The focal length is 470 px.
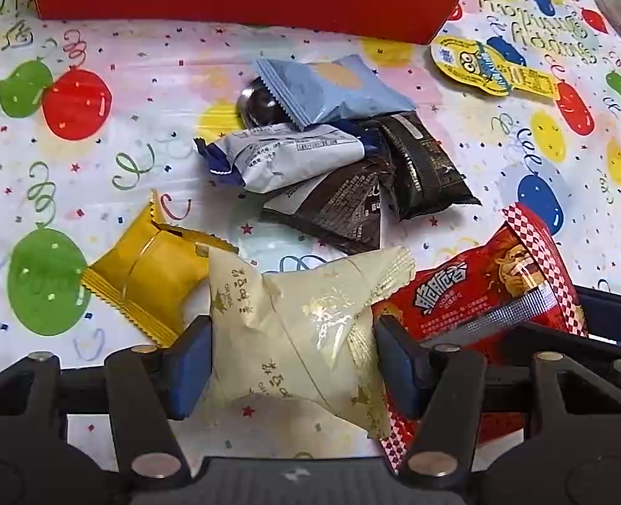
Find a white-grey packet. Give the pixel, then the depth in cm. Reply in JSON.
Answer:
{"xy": [282, 159], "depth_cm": 20.5}

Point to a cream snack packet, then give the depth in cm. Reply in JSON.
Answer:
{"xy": [301, 330], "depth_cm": 13.8}

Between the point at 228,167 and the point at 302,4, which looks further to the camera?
the point at 302,4

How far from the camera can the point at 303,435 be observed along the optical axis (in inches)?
8.15

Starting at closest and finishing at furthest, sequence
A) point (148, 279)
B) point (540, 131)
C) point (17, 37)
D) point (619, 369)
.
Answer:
point (619, 369), point (148, 279), point (17, 37), point (540, 131)

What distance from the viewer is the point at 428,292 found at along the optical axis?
188 mm

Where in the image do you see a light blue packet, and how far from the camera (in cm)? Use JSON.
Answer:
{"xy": [332, 90], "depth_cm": 24.3}

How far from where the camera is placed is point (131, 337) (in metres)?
0.20

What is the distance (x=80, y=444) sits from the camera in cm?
17.9

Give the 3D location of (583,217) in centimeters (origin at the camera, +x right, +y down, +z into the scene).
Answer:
(20.0, -2.2, 30.3)

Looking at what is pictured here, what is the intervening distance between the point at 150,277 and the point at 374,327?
0.337ft

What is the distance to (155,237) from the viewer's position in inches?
7.90

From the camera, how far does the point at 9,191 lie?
8.17 inches

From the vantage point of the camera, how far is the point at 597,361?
0.13 meters

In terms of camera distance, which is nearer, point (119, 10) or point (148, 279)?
point (148, 279)

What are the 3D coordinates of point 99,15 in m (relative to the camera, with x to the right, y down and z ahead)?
(-0.136, -0.150, 0.254)

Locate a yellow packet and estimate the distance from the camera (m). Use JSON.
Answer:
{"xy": [150, 279], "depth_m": 0.195}

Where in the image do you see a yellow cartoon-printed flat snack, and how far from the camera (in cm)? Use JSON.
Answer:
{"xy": [490, 71], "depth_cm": 32.0}

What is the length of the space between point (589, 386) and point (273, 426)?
0.15m

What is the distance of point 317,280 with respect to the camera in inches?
5.80

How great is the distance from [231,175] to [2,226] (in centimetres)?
12.2

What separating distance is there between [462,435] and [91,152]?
227 mm
